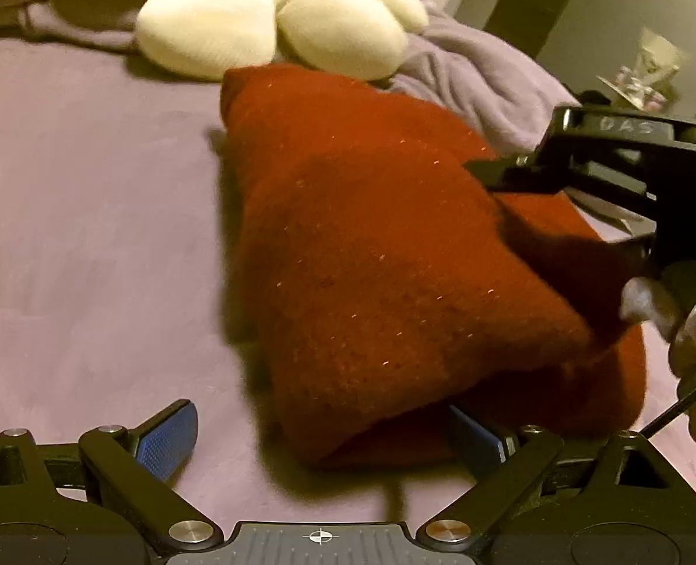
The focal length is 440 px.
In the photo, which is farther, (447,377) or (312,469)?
(312,469)

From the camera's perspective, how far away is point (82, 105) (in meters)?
0.30

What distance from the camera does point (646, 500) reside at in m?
0.06

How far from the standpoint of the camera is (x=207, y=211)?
0.26 m

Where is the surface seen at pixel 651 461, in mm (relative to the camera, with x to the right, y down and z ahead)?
(68, 38, 73)

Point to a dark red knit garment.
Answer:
(376,265)

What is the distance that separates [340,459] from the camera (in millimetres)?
157

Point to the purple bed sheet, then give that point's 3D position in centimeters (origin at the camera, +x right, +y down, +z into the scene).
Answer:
(27, 236), at (-17.7, -2.8, 19.3)

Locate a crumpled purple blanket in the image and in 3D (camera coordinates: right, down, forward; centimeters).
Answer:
(481, 73), at (18.5, -28.5, 52.7)

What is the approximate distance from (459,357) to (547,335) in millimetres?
35

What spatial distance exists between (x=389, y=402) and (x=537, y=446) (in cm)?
5.2

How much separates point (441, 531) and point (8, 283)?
0.22 metres

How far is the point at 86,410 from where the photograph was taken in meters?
0.14

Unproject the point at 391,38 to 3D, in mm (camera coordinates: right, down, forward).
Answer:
(56, -294, 465)

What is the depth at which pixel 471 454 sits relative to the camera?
4.57 inches

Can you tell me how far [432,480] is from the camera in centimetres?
17.3

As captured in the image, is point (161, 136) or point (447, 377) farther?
point (161, 136)

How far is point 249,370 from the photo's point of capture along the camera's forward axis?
189mm

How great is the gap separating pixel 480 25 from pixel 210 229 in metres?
3.84

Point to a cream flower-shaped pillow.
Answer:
[271, 3]

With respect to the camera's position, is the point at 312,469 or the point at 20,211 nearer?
the point at 312,469
